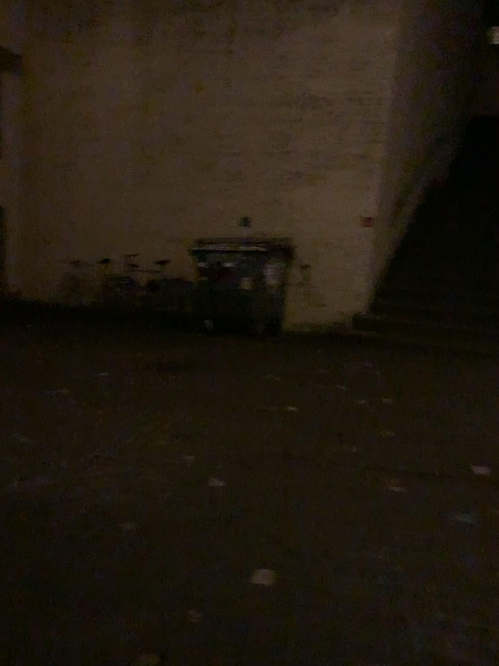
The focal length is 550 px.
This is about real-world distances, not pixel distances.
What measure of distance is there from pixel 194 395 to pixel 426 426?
1.95 meters

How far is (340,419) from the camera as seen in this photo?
441 centimetres

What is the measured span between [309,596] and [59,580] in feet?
3.27

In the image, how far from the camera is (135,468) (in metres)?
3.36

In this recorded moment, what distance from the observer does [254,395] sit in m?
4.91

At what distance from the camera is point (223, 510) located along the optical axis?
9.43 feet

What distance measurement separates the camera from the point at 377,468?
3537 mm

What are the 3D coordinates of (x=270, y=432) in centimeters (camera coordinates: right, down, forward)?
(16, 79, 412)

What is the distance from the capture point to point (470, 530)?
2.77m

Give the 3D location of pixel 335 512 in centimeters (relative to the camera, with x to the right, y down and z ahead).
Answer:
(46, 98, 291)

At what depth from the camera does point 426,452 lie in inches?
150

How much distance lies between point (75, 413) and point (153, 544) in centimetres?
202

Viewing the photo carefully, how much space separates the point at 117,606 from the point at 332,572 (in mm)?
899

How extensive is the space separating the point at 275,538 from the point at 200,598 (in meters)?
0.57

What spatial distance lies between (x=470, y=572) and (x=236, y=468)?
1487 mm

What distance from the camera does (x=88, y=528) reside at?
8.60 ft

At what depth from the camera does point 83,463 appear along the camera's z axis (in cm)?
339

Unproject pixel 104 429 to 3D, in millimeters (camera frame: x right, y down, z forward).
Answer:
(-1046, 749, 3994)
